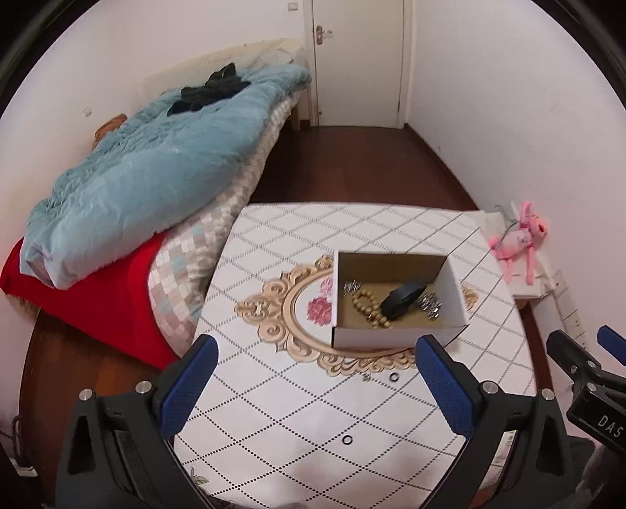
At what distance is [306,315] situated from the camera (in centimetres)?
35.5

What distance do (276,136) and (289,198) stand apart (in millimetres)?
407

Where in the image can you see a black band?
[403,298]

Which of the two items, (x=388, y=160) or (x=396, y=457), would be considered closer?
(x=396, y=457)

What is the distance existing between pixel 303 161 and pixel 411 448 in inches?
65.30

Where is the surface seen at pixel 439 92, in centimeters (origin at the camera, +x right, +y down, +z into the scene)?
(88.8, -123.0, 120.1)

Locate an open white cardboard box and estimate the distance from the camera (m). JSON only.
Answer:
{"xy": [395, 339], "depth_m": 0.286}

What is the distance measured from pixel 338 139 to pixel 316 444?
6.733 feet

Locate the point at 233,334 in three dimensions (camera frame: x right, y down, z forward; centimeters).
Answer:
(-12.2, 10.3, 33.7)

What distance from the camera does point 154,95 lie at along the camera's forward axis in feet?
4.739

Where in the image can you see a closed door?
(358, 59)

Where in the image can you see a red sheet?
(98, 305)

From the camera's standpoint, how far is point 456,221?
0.480 metres

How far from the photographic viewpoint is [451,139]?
1242mm

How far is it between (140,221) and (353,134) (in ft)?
6.558

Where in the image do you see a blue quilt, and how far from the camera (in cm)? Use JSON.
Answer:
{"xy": [149, 176], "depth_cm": 37.4}

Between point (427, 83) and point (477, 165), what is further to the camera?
point (427, 83)

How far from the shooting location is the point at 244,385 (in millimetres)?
289

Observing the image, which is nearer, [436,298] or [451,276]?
[451,276]

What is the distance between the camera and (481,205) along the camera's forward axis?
1046mm

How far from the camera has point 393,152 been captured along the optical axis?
1663 mm

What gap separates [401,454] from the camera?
0.717ft

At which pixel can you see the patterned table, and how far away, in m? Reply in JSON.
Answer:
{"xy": [274, 411], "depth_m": 0.266}
